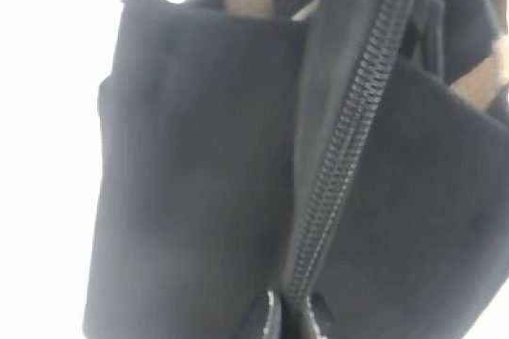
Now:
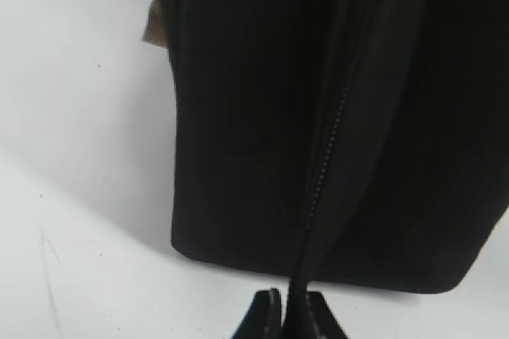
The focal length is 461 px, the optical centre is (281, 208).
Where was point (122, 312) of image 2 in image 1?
out of view
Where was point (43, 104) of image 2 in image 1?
out of view
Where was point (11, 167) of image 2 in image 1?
out of view
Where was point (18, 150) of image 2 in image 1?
out of view
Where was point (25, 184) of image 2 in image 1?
out of view
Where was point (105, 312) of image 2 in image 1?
out of view
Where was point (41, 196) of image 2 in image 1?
out of view
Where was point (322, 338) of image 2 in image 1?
on the gripper
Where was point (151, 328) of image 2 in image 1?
out of view
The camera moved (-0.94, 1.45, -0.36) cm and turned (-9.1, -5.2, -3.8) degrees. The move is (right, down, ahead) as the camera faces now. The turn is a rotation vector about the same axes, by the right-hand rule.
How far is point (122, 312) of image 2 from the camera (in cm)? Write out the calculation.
In image 1: out of view, so can't triangulate
Depth ≈ 18.1 cm
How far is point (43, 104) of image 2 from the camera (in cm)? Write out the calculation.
In image 1: out of view, so can't triangulate
Depth ≈ 20.9 cm
